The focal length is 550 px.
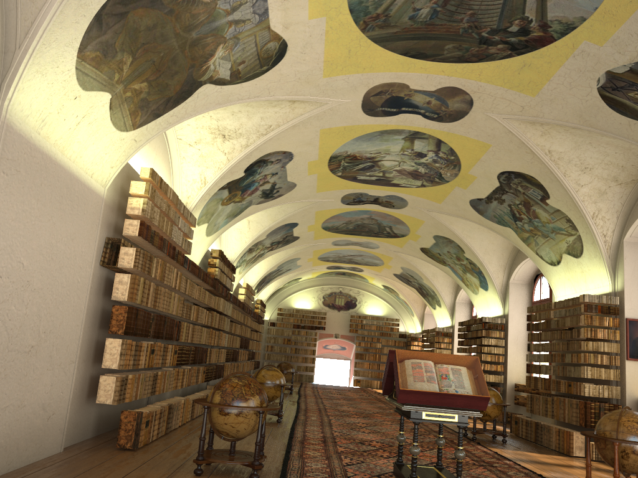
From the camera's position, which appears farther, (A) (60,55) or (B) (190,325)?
(B) (190,325)

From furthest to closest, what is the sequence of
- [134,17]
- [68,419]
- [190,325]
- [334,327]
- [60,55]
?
[334,327] > [190,325] > [68,419] > [134,17] > [60,55]

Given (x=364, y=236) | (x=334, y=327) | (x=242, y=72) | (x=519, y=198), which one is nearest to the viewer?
(x=242, y=72)

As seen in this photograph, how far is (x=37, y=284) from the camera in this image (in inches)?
284

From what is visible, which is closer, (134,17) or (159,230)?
(134,17)

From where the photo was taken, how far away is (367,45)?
32.9ft

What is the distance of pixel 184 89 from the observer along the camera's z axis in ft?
30.4

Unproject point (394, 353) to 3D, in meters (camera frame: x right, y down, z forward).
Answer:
(1.22, 1.66, 8.87)

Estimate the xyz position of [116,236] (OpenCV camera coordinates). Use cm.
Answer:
(-372, -24, 1013)

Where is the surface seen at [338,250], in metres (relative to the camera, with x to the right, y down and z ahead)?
(1.05, 0.03, 29.68)

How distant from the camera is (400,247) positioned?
26.3 m

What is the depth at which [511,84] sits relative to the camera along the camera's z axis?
35.6 feet

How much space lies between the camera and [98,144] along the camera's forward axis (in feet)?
27.4

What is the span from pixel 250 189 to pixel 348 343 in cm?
2465

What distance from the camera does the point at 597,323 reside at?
13275mm

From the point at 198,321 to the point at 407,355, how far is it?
8.40 metres

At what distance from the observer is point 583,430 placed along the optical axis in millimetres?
14613

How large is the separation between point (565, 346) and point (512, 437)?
3282 mm

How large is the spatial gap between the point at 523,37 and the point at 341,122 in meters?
4.87

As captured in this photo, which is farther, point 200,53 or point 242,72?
point 242,72

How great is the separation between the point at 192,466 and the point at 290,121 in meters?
7.69

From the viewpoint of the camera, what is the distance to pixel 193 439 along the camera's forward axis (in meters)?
10.6

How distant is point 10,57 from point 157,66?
244 centimetres
